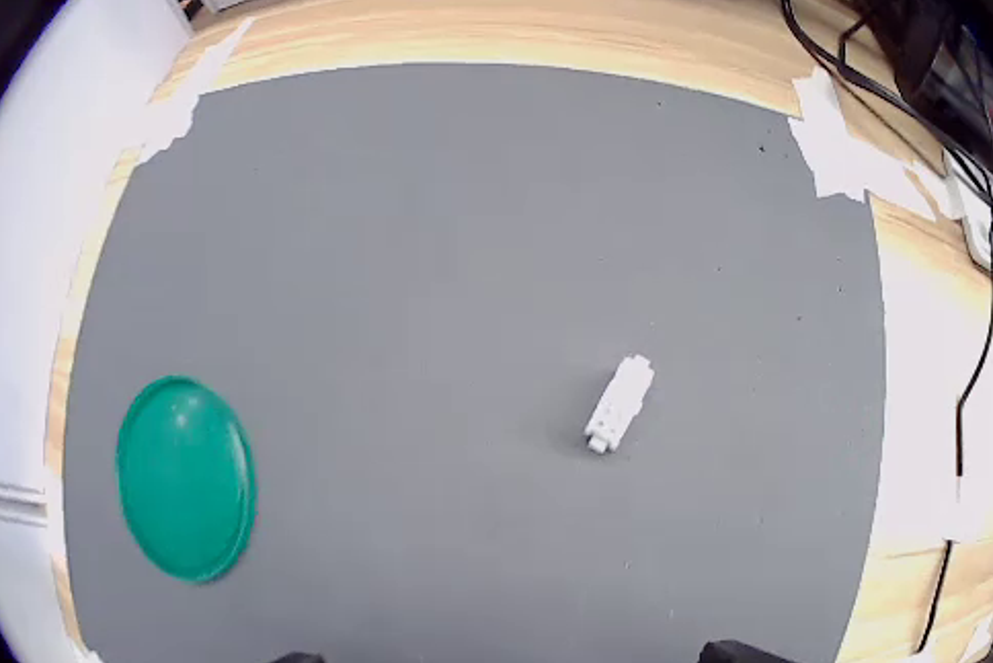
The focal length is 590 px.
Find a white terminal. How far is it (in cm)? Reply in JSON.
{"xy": [618, 405], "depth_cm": 16.7}
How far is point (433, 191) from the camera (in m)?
0.216
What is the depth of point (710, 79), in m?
0.221
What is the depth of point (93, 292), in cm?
23.0
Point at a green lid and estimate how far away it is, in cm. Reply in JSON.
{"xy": [187, 479], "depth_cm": 19.7}
